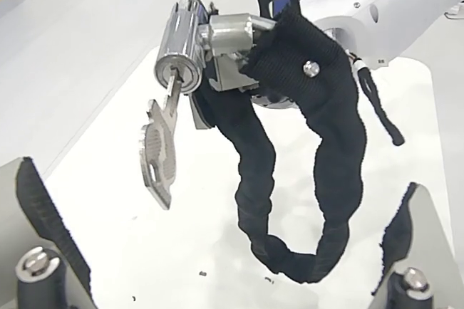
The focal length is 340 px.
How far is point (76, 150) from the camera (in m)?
0.59
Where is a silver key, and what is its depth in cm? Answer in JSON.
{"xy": [157, 137], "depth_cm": 10.7}
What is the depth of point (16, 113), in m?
1.73
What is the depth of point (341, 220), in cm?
20.9
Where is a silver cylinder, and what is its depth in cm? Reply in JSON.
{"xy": [180, 55], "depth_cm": 12.5}
